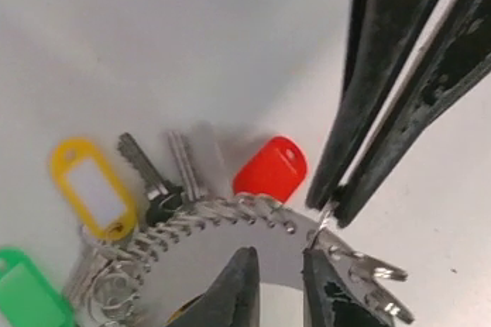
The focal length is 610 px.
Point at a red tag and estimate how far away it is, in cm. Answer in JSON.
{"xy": [273, 172], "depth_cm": 25.8}
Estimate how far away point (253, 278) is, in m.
0.126
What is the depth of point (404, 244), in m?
0.259
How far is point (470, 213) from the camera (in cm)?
26.1
